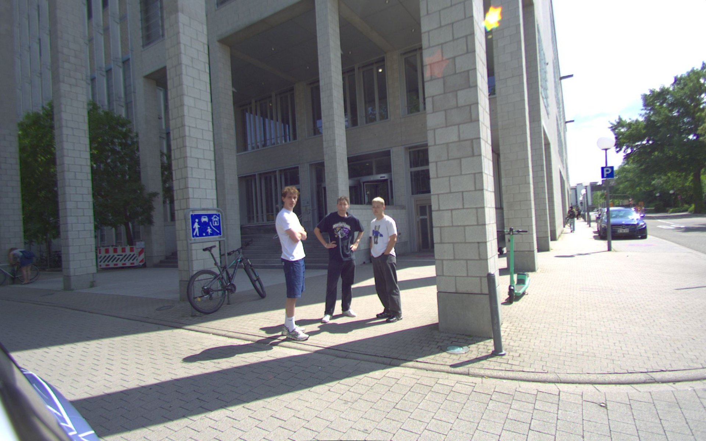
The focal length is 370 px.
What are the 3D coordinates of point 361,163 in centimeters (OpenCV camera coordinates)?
(71, -281, 1892)

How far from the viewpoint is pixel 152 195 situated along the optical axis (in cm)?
1724

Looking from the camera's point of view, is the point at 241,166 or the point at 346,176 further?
the point at 241,166

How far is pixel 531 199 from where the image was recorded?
880 cm

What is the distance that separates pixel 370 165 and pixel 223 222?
16.1m

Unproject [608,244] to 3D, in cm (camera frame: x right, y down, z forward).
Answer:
(1054, 100, 1483)

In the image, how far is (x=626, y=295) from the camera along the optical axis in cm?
594

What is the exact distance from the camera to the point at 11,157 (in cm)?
1328

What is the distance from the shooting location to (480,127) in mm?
4244

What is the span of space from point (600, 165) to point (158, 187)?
18.7 metres

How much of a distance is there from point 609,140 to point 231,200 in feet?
190

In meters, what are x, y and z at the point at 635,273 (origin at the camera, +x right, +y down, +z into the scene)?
(6.15, 1.13, 7.83)

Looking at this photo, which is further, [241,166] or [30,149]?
[241,166]

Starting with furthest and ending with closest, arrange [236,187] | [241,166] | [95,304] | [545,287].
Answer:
[241,166]
[236,187]
[95,304]
[545,287]

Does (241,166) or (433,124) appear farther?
(241,166)

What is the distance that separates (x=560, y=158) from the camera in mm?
33627

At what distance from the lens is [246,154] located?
70.8 feet

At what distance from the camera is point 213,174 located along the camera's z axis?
767cm

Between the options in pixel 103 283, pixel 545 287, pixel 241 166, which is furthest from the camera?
pixel 241 166

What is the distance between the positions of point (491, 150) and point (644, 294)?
12.6ft

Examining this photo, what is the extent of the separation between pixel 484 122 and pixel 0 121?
54.6 ft

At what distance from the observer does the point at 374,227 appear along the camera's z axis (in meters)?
5.41

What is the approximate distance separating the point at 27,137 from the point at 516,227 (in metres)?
20.4
